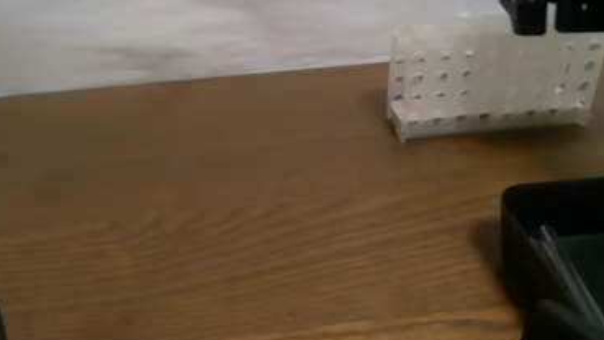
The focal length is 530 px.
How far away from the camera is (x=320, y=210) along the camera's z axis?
41.1 cm

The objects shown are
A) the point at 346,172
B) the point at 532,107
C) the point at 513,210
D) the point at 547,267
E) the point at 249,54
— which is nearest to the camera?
the point at 547,267

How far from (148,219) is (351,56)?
34.7 centimetres

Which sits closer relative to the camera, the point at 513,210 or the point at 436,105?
the point at 513,210

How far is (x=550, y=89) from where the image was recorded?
48.5cm

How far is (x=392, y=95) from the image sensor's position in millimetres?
489

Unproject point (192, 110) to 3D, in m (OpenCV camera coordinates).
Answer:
(-0.117, -0.064, 0.555)

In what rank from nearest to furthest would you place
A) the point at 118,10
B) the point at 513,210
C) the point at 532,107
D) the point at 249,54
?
the point at 513,210 < the point at 532,107 < the point at 118,10 < the point at 249,54

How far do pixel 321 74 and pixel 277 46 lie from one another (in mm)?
62

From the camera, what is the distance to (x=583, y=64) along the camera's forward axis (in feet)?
1.566

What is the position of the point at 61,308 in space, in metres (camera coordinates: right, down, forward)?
(-0.152, 0.087, 0.329)

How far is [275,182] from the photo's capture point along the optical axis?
1.449ft

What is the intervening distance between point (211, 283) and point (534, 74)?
1.087ft

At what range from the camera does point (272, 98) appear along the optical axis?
1.880ft

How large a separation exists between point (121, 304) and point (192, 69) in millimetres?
354

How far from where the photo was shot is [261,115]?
544 mm

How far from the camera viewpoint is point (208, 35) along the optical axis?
1.970 ft

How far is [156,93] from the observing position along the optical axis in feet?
1.948

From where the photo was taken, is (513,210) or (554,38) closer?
(513,210)

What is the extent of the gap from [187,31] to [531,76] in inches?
14.17

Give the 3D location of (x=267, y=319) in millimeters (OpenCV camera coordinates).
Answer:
(-21, 89, 321)

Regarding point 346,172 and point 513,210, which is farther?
point 346,172

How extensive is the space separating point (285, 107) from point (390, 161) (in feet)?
0.467
